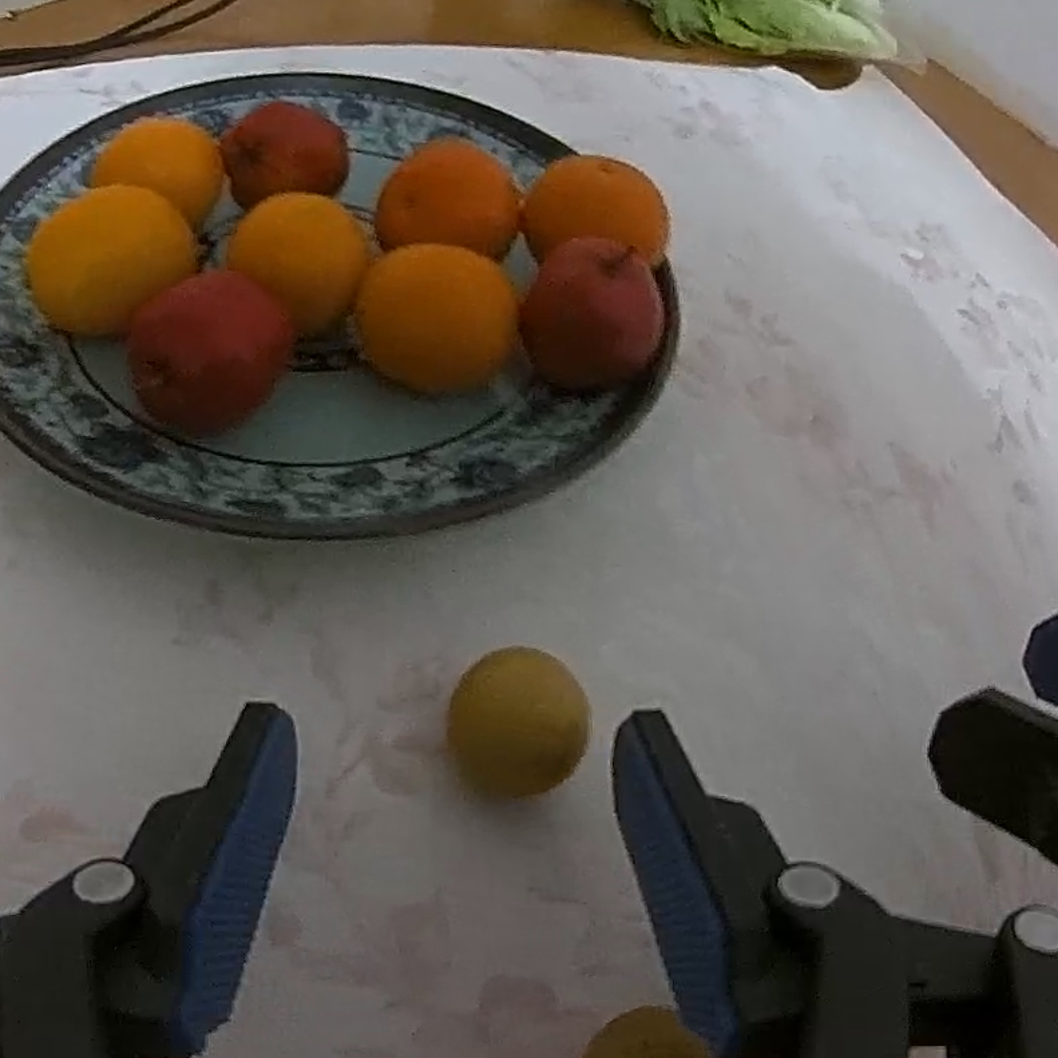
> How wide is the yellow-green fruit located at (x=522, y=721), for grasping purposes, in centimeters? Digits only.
2.2
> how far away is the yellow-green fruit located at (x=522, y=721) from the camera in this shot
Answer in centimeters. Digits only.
12.3
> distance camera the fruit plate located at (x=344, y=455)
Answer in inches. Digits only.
6.4
